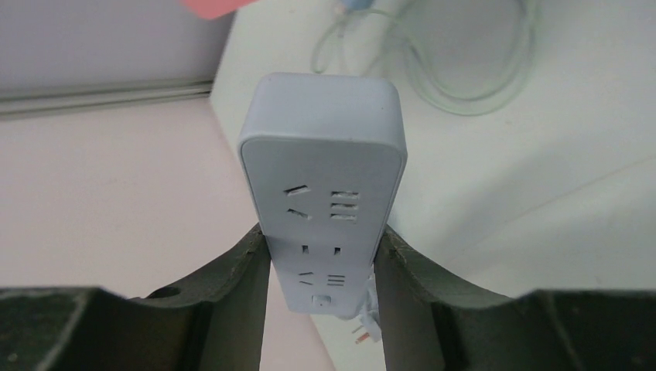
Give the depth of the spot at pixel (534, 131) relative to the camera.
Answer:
243 mm.
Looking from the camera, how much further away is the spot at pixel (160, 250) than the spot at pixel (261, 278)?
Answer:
430 mm.
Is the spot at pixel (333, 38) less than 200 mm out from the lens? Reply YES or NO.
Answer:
NO.
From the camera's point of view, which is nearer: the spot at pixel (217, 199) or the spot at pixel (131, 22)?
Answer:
The spot at pixel (131, 22).
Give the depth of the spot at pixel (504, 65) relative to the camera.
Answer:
245 mm.
